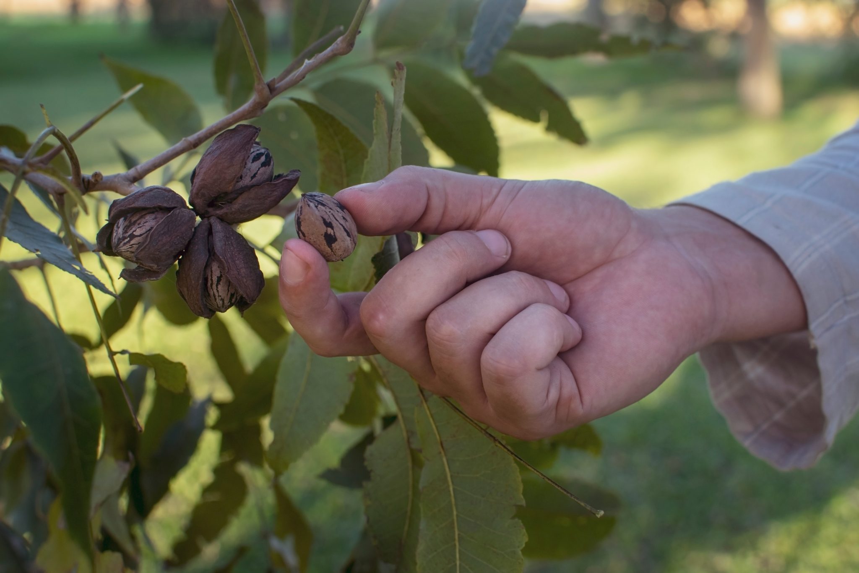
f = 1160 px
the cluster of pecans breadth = 2.4 inches
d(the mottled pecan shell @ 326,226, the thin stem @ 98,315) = 3.1 inches
